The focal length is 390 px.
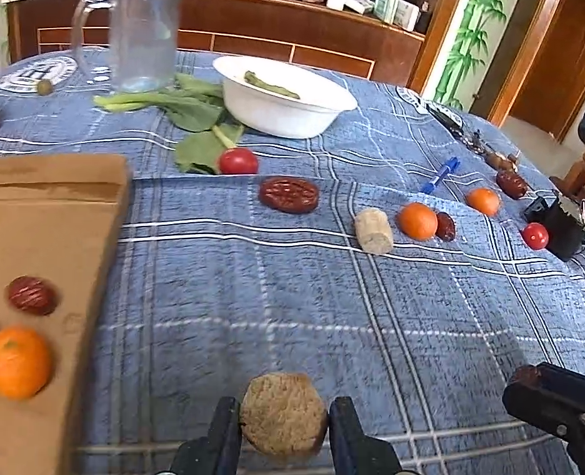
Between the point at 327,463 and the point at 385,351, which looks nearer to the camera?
the point at 327,463

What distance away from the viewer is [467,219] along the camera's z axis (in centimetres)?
34.3

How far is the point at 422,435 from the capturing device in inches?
7.13

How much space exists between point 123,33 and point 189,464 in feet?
1.375

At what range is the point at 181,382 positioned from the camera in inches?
6.93

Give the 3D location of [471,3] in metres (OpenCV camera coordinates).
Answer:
(0.496, -0.692, 0.859)

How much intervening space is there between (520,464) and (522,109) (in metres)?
4.910

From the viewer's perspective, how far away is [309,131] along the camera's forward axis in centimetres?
37.7

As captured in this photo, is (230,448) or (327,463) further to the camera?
(327,463)

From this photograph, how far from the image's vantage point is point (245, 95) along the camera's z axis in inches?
13.49

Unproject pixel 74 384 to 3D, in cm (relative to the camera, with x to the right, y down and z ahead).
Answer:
(-10.0, 6.3, 14.5)

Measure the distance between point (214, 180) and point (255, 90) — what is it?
0.098m

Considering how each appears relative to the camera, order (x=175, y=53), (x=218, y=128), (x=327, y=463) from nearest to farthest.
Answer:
(x=327, y=463) < (x=218, y=128) < (x=175, y=53)

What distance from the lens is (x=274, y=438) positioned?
100 millimetres

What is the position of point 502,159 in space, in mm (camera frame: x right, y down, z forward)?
(291, -121, 477)

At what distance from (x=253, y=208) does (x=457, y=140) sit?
38.2cm

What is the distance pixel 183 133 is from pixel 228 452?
334 mm

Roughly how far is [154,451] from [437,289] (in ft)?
0.726

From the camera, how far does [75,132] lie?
33.2 cm

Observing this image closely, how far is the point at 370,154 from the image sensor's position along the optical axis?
40.8cm

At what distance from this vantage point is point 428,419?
0.189 meters

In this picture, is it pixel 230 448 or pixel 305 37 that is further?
pixel 305 37

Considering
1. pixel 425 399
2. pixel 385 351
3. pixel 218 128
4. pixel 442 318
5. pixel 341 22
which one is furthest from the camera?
pixel 341 22
